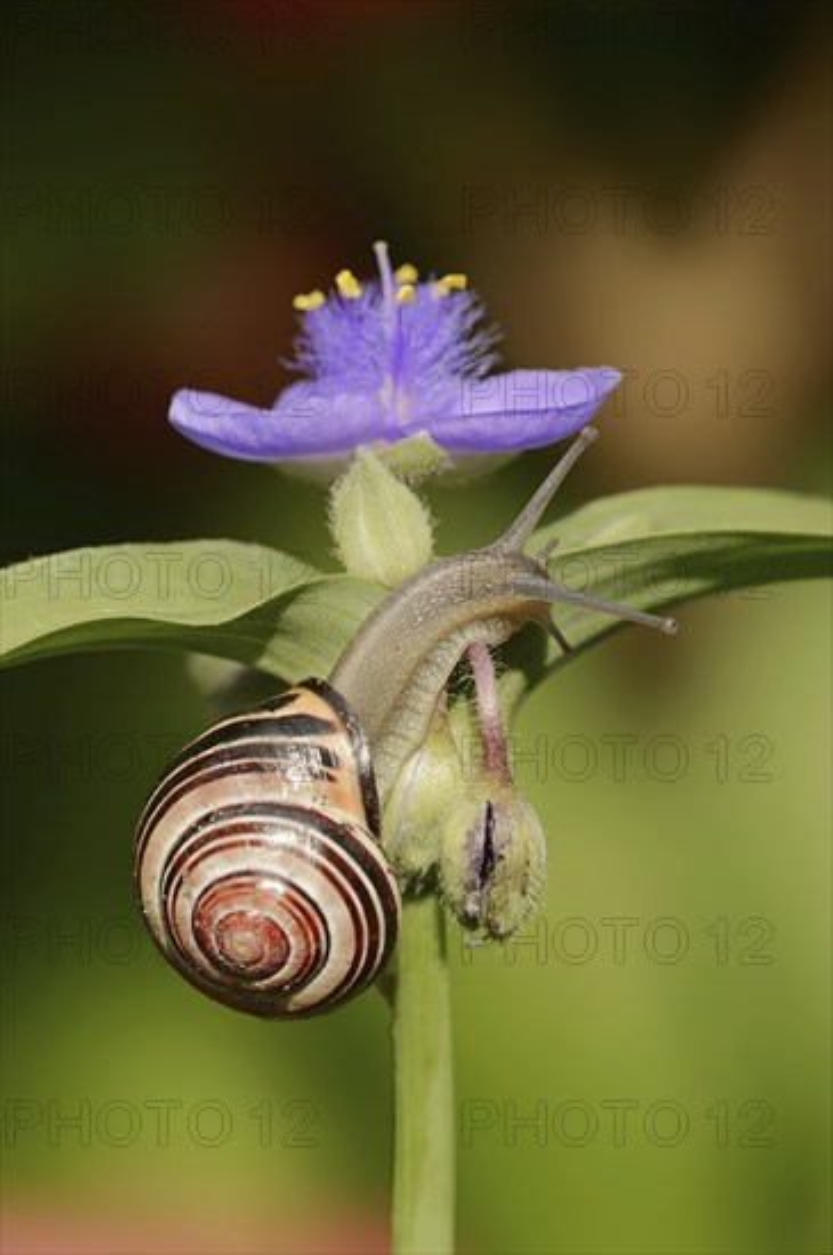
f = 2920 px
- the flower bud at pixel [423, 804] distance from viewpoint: 18.0 centimeters
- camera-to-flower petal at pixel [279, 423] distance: 18.4 centimeters
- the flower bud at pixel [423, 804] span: 1.1 centimeters
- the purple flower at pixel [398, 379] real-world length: 3.0 centimeters
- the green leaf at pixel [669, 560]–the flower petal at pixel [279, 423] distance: 2.9 centimeters
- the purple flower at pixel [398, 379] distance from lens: 20.1 centimeters
